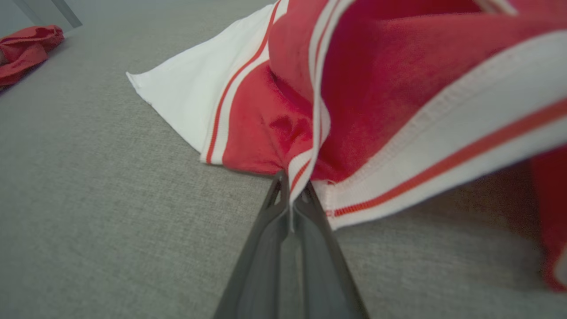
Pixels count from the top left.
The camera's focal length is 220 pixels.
Estimate how far from the lens the spot at (66,190) is. Measure in centimetres. Answer: Approx. 13.9 cm
The spot at (209,76) is how far from the camera in centimetres? Answer: Approx. 16.7 cm
From where this photo was taken, how far away is the spot at (427,239) in centimetres? Answer: Approx. 8.8 cm
how far away is the spot at (86,141) from the camera in this shot
Measure in centimetres. Answer: Approx. 16.2 cm
camera to the spot at (285,141) distance pls
Measure in centimetres. Answer: Approx. 10.2 cm
Measure the straight-line distance from the spot at (216,161) to the spot at (66,190). Measure in centimetres. Answer: Approx. 10.9 cm
The spot at (238,31) is how far from the camera in centimetres? Answer: Approx. 19.9 cm
